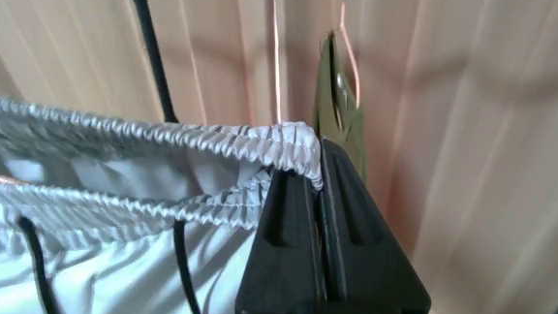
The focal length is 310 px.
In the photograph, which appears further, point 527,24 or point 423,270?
point 423,270

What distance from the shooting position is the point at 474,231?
2.408 feet

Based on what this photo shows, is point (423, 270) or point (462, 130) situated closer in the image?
point (462, 130)

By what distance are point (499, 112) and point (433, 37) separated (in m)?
0.19

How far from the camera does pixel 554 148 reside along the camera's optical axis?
22.18 inches

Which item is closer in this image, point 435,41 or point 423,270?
point 435,41

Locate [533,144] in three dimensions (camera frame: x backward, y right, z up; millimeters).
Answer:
(-575, 481, 23)

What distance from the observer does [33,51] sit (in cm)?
90.6

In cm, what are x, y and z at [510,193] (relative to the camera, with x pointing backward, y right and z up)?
(-64.6, 49.1, -7.7)

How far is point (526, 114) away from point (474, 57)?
0.489ft

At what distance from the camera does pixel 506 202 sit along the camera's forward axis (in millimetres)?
661

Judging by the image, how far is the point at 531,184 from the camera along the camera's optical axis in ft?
2.02

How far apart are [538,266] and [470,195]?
262 millimetres

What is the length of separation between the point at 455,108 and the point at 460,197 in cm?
22.7

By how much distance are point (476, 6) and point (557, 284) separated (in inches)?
27.40

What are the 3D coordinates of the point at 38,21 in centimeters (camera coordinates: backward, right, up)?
(-83.4, -62.2, 35.0)

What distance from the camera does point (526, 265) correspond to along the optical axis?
733 mm

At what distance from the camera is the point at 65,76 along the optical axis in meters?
0.94

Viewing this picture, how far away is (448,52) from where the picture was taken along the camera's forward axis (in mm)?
536

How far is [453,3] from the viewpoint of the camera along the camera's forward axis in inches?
19.27

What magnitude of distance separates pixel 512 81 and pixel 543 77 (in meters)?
0.04
